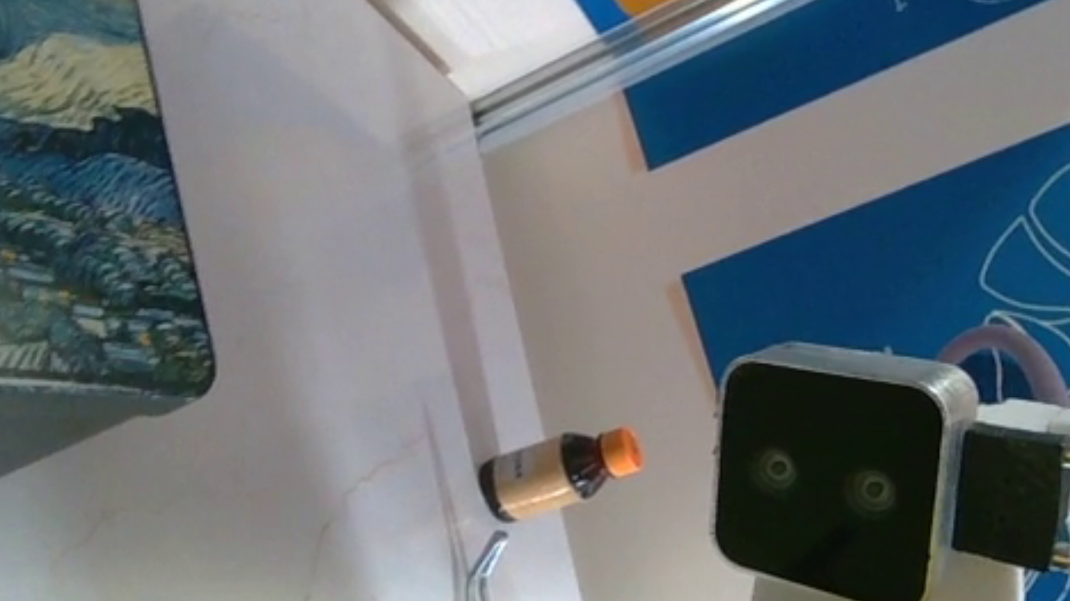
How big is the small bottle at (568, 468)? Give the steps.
True size ~ 10.4 cm
Endpoints: (486, 496), (638, 445)
Size in pixels = sqrt((638 - 486)**2 + (496 - 445)**2) = 160 px
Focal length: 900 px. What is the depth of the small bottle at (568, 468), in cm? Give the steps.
Distance = focal length * true size / size in pixels = 900 * 10.4 / 160 = 58.5 cm
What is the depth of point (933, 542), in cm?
15.3
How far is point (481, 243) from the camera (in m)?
0.737
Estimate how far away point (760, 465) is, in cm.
16.9
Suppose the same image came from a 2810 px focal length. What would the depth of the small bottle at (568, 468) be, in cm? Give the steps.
Distance = focal length * true size / size in pixels = 2810 * 10.4 / 160 = 182.7 cm
